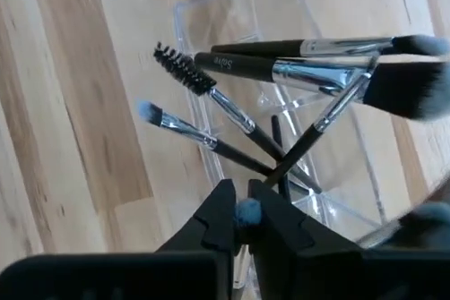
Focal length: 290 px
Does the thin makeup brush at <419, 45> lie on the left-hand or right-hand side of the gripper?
right
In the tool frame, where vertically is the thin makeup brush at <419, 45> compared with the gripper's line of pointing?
up by 5.2 centimetres
